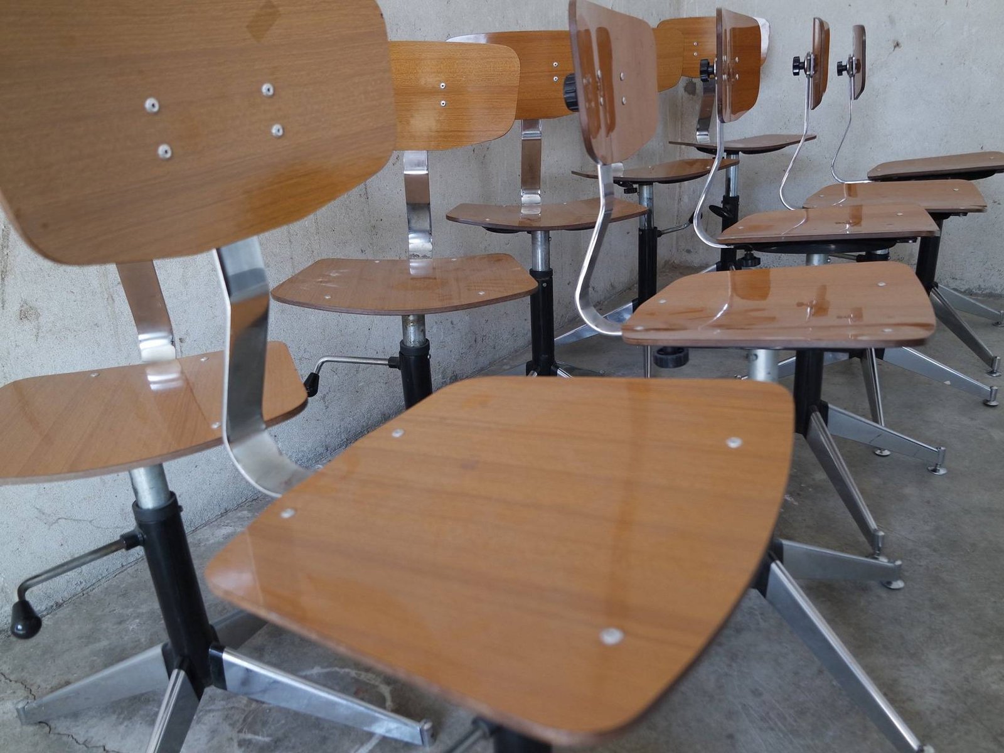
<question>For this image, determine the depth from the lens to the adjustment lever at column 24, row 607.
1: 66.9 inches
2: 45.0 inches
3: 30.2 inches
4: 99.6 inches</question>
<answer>2</answer>
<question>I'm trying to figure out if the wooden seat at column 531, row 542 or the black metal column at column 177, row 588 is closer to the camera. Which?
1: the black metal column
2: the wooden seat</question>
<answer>2</answer>
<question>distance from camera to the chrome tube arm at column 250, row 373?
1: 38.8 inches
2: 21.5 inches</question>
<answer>1</answer>
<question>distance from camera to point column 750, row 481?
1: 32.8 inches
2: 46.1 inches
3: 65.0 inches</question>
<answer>1</answer>
